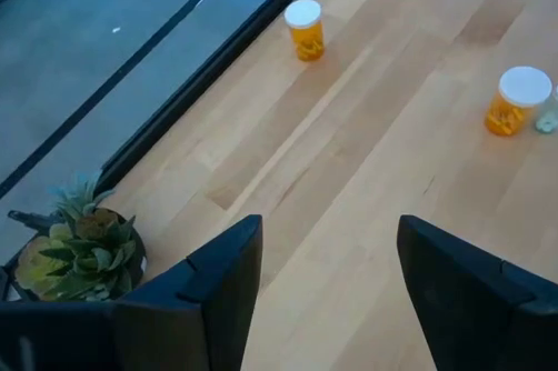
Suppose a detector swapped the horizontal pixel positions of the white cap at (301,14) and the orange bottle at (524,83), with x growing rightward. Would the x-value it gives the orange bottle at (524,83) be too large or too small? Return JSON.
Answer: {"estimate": "too small"}
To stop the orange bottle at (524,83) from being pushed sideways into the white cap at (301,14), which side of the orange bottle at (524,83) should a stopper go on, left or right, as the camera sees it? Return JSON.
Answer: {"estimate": "left"}
